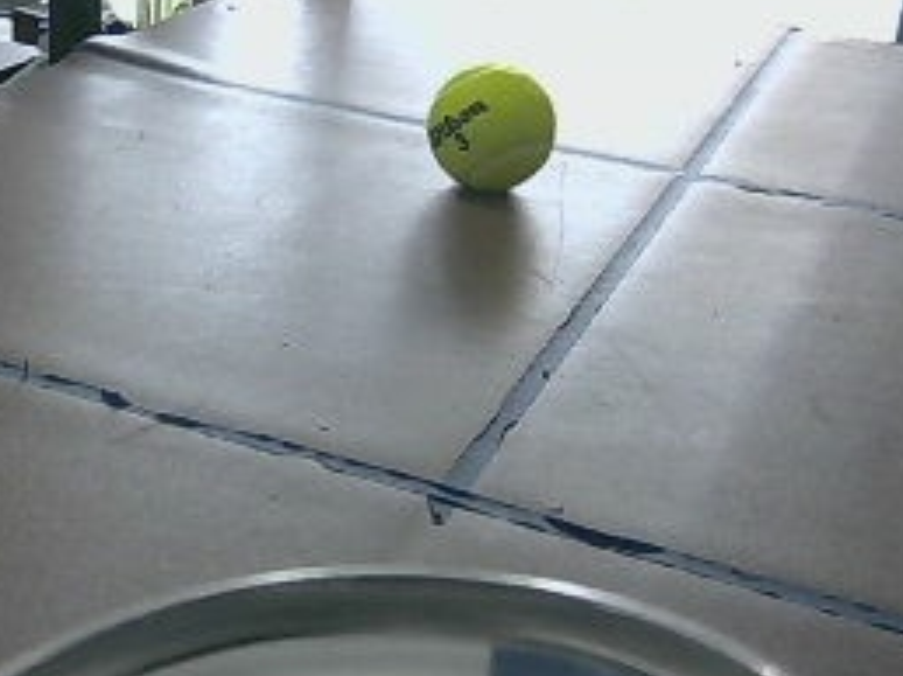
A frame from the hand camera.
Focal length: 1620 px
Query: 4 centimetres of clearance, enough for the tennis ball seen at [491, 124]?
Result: Nope
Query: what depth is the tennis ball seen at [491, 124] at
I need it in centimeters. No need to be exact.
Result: 84 centimetres
